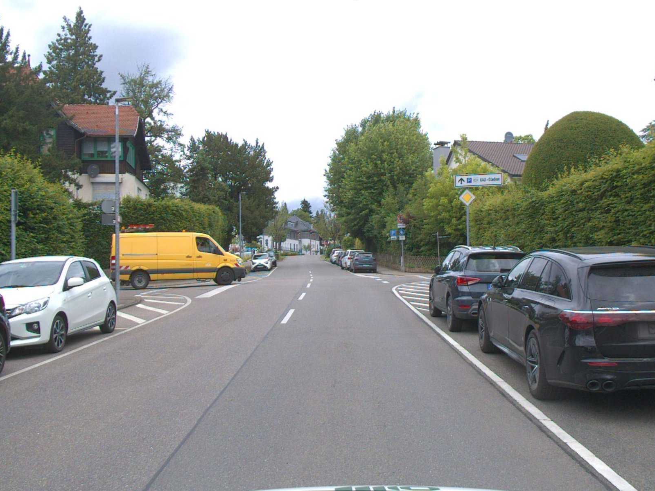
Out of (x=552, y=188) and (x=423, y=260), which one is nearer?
(x=552, y=188)

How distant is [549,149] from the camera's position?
1799 centimetres

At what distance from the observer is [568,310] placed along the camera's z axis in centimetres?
604

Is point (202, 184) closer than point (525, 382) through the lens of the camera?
No

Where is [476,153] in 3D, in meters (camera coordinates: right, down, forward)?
(12.06, -7.10, 52.97)

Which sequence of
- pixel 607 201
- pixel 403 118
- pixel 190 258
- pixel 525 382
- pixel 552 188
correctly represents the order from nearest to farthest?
1. pixel 525 382
2. pixel 607 201
3. pixel 552 188
4. pixel 190 258
5. pixel 403 118

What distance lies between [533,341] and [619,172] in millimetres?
6692

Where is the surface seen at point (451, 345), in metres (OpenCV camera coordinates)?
(1.97, 1.51, 10.45)

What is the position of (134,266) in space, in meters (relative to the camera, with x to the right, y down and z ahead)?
(-8.31, 0.84, 28.84)

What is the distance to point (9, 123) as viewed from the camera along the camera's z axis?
107ft

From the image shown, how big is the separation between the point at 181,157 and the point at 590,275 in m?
61.5

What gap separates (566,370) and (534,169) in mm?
13213

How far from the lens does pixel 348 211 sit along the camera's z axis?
69.7m

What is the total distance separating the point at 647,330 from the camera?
17.4 feet

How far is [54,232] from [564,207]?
45.5 ft

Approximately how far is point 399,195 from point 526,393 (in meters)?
52.1

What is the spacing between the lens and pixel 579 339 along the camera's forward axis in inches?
235

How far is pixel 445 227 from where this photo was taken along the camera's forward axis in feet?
147

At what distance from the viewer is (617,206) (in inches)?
499

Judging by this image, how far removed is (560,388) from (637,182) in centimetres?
650

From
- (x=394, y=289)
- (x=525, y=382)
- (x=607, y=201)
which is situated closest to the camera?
(x=525, y=382)

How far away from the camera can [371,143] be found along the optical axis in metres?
65.0

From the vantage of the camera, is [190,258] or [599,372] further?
[190,258]
